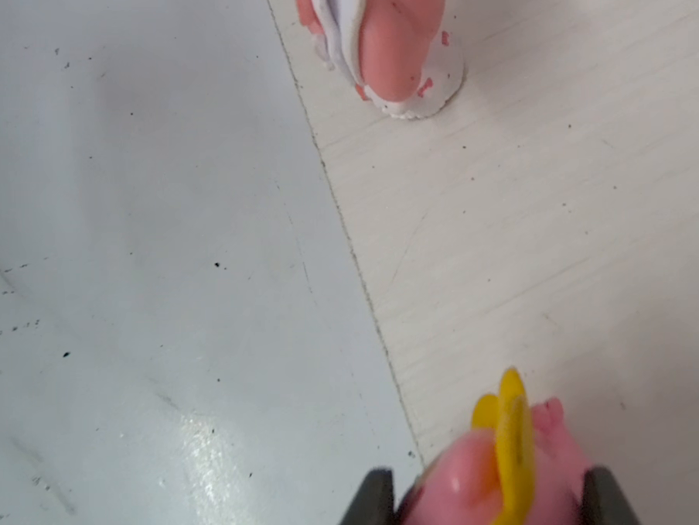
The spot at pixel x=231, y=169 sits 0.270 metres from the camera.
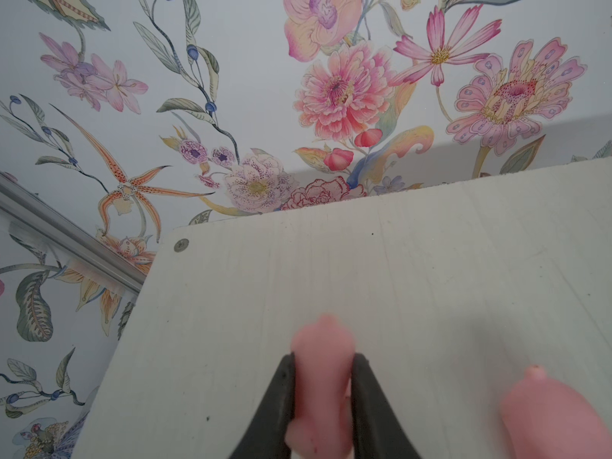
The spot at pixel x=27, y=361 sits 0.432 metres from the camera.
